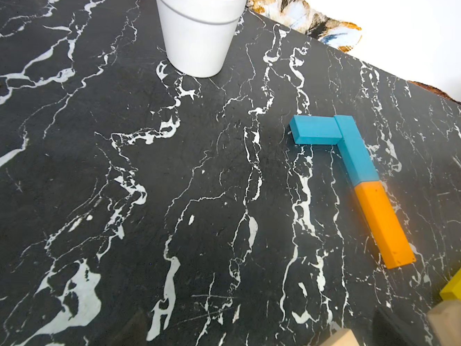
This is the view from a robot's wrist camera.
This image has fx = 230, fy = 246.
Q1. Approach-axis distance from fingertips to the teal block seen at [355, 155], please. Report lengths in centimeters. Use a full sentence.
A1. The forward offset of the teal block seen at [355, 155] from the gripper's fingertips along the approach axis is 19.6 cm.

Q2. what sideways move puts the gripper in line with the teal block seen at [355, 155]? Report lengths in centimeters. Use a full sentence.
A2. The sideways correction needed to align the end effector with the teal block seen at [355, 155] is 11.1 cm to the right.

